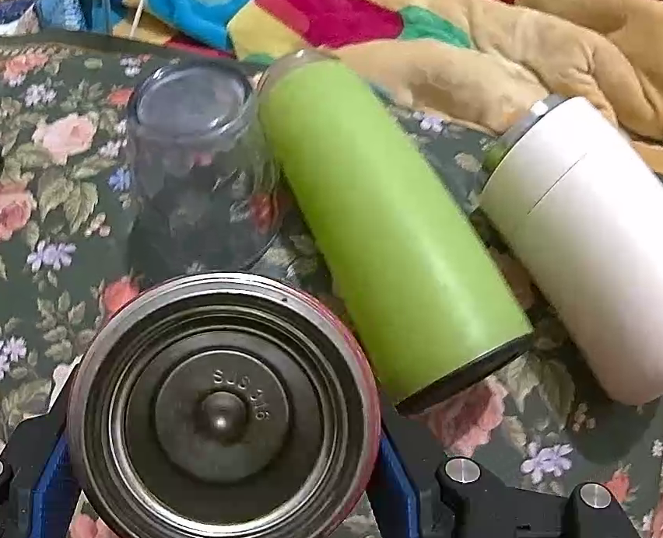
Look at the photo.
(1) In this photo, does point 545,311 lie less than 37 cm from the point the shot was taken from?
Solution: yes
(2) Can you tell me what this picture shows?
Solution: A gripper holds a round metal container with its base facing the camera, above a dark floral cloth where a clear glass container, a green bottle and a white flask sit near a colorful plush blanket.
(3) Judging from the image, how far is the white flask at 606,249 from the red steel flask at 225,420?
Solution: 18.0 cm
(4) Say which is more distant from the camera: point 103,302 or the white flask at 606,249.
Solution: point 103,302
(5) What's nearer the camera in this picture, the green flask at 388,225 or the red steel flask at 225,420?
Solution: the red steel flask
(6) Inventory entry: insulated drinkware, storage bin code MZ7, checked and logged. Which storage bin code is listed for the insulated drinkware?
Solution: The listed storage bin code is MZ7.
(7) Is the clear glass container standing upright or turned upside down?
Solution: Upside down
